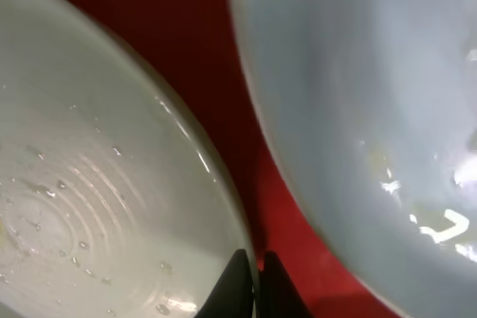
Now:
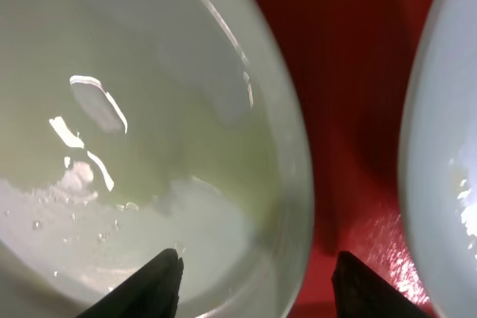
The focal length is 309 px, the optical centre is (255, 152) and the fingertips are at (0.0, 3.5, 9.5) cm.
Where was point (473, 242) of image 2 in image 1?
[416, 215]
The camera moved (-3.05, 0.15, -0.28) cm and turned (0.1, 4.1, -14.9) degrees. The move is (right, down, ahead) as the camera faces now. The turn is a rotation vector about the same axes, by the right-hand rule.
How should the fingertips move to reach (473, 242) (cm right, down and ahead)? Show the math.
Match in image 1: (416, 215)
Lens distortion: small
Corrected for the turn = (416, 215) rotated by (-0.1, -4.1, 14.9) degrees = (368, 249)
Disparity in x = 368 - 473 = -105 px
Pixels from centre = 368 - 255 = 113 px
Depth = (focal length * move right - pixels from centre * move ahead) / disparity = (309 * (-3.05) - 113 * (-0.28)) / (-105) = (-942.45 - (-31.64)) / (-105) = -910.81 / (-105) = 8.7 cm
Right of the camera = (x - centre x) * depth / focal length = (473 - 255) * 8.7 / 309 = 6.1 cm
Down from the camera = (y - centre y) * depth / focal length = (242 - 152) * 8.7 / 309 = 2.5 cm
Offset = (right, down, depth) - fingertips = (6.1, 2.5, 8.7) - (0.0, 3.5, 9.5) = (6.1, -1.0, -0.8) cm
Between the fingers? no
